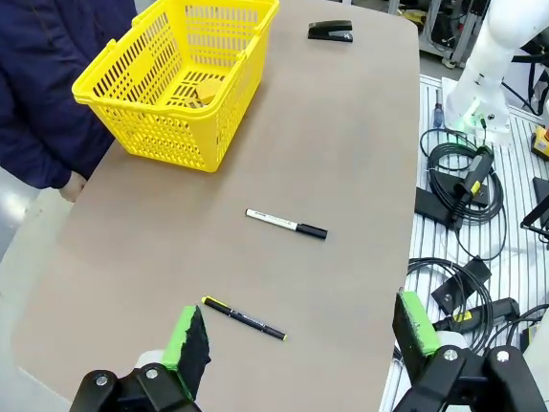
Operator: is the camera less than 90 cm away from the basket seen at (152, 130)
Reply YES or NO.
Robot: YES
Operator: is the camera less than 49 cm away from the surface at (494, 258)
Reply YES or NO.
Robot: NO
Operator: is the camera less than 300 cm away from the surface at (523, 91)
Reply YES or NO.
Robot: YES
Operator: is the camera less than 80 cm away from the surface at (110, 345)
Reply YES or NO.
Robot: YES
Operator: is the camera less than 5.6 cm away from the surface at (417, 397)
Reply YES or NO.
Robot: NO
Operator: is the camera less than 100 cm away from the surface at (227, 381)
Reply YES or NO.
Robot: YES
